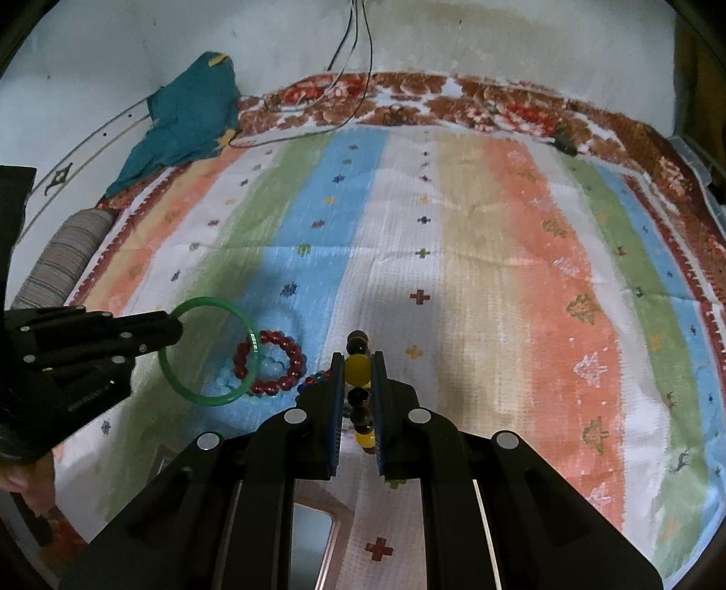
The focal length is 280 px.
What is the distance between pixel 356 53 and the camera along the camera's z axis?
655 mm

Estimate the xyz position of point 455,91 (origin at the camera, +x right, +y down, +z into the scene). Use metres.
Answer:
(0.260, -0.572, 0.611)

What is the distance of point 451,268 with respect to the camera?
294 millimetres

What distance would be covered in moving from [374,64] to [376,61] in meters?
0.012

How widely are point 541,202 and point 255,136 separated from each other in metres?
0.689

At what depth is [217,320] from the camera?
0.290 meters

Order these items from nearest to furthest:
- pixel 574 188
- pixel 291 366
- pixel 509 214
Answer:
pixel 291 366
pixel 509 214
pixel 574 188

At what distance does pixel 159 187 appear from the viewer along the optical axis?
1.840 ft

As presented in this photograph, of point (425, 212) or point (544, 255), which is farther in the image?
point (425, 212)

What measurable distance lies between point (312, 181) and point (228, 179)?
0.201 meters

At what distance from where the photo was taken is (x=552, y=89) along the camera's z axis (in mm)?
566

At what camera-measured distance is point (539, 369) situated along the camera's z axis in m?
0.220

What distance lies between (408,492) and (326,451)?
0.511 feet

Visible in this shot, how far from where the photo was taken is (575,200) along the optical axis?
1.196ft

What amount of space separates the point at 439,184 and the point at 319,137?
1.074 ft

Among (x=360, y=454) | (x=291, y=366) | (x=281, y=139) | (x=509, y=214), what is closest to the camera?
(x=360, y=454)

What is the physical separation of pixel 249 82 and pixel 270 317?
986 millimetres

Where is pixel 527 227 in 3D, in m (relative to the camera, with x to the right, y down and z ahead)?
(0.221, -0.091, 0.327)

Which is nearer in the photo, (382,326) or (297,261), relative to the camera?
(382,326)

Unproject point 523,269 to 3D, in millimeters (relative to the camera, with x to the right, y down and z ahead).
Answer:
(182, -29, 285)

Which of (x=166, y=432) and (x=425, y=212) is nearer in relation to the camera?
(x=166, y=432)

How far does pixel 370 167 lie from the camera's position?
0.449 m

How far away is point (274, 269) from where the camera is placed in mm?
330
